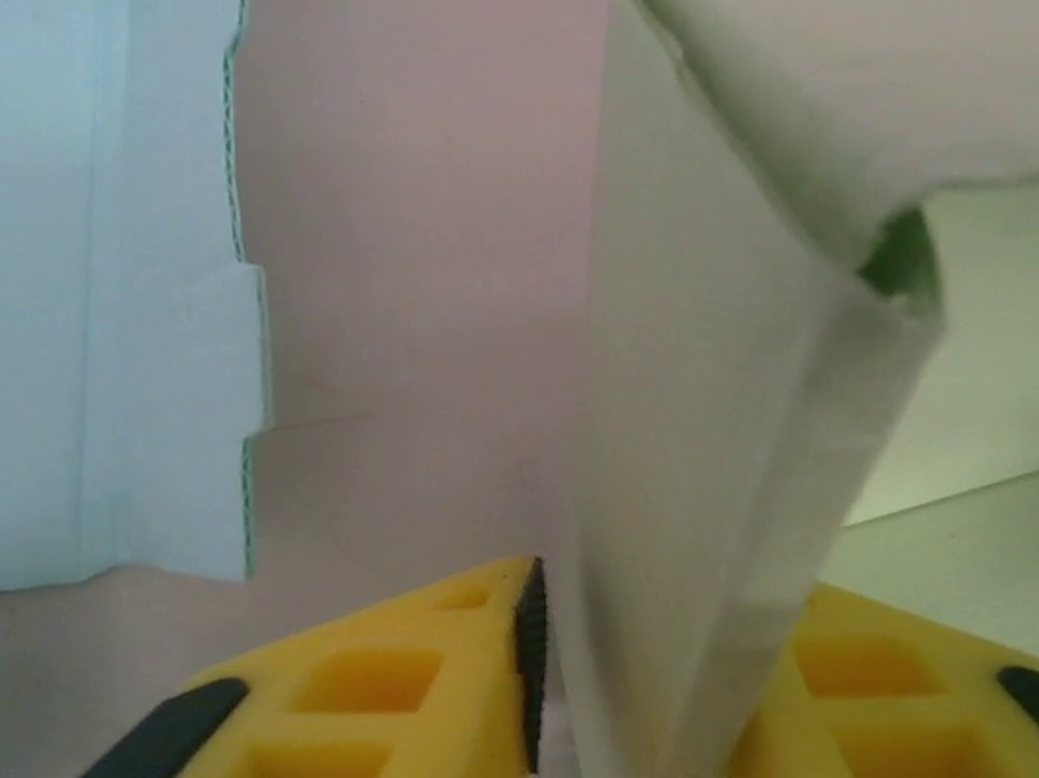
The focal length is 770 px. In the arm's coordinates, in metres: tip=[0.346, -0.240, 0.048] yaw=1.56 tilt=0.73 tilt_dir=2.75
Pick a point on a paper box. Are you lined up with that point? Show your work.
Paper box: at (124, 309)
Spot straight below the gripper: (622, 593)
Gap right in the picture ≈ -0.066 m
Gap up in the picture ≈ 0.038 m
Picture right, in the arm's axes = (cos(yaw), sin(yaw)) = (cos(1.56), sin(1.56)) = (0.011, 1.000)
Picture up, in the arm's axes = (-sin(yaw), cos(yaw)) = (-1.000, 0.011)
Move = gap right × picture right + gap up × picture up = -0.066 × (0.011, 1.000) + 0.038 × (-1.000, 0.011) = (-0.039, -0.066) m
Goal = tip + move = (0.346, -0.240) + (-0.039, -0.066) = (0.307, -0.306) m
Length of the move = √((-0.039)² + (-0.066)²) = 0.077 m
Lined up (within 0.02 m)? 0.077 ≥ 0.02, so no
